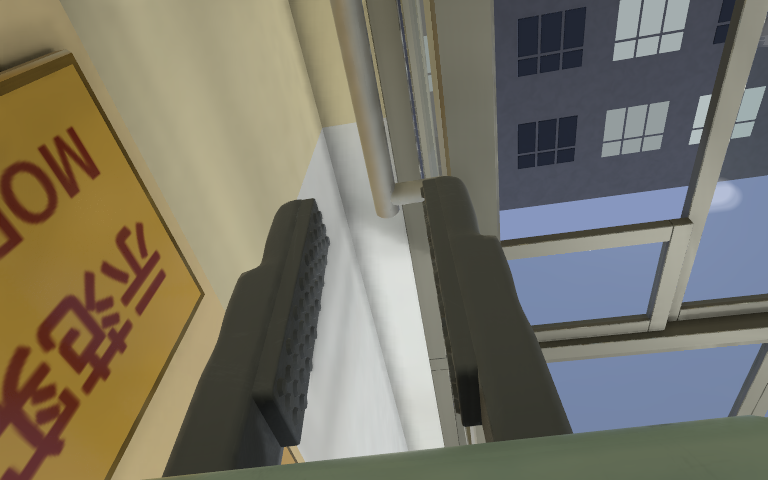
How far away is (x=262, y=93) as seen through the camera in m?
0.44

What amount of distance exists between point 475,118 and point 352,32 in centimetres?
5.8

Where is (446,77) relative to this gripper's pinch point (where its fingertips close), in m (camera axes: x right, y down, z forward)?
(0.027, -0.045, 0.034)

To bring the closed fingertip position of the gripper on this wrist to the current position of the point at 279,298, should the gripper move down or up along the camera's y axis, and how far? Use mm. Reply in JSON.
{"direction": "down", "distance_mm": 28}

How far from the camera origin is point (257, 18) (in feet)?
1.50

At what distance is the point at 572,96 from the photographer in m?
14.53

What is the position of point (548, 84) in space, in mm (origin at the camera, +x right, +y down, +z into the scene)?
(5299, -5009, 14318)

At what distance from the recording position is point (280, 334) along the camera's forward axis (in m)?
0.08

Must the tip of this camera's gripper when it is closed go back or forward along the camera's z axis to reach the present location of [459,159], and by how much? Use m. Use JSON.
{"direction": "forward", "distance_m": 0.054}

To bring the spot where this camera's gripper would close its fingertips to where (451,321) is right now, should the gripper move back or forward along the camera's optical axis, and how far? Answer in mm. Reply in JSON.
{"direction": "back", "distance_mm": 60}

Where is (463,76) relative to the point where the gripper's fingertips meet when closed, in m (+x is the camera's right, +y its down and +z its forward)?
(0.033, -0.045, 0.034)

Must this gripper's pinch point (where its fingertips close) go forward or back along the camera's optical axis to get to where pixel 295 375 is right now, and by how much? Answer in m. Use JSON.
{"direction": "back", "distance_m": 0.053}

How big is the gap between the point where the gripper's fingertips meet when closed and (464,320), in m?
0.07

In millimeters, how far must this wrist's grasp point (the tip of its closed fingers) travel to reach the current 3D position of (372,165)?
71

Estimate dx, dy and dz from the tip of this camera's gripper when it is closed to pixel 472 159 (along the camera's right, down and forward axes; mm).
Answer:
(41, -17, 54)

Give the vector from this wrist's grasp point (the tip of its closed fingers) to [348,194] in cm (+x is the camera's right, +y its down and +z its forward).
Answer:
(-5.7, -6.0, 62.0)

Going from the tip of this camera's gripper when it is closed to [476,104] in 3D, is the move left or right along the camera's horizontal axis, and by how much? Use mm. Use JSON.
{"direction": "right", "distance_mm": 39}

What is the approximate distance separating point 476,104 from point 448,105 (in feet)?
0.04

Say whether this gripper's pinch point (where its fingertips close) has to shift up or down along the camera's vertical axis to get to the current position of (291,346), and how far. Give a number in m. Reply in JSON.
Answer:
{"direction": "down", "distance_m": 0.036}

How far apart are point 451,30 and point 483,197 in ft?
0.23
